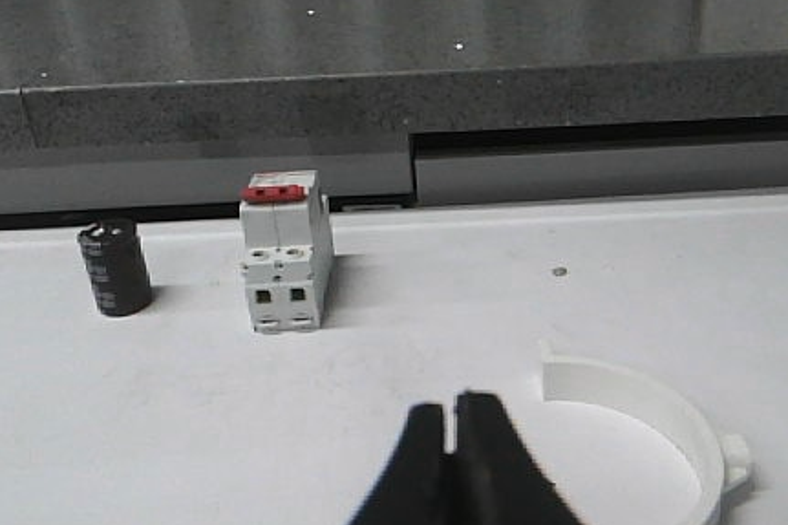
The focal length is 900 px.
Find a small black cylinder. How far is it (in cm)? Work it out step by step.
Position in the image: (110, 244)
Endpoints: (103, 220), (129, 313)
Size in pixels = sqrt((129 - 103)**2 + (313 - 220)**2) = 97 px
Real size ~ 5.3 cm
Depth = focal length * real size / size in pixels = 900 * 5.3 / 97 = 49.2 cm
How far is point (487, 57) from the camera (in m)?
0.55
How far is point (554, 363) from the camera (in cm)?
40.4
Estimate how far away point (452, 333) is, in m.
0.46
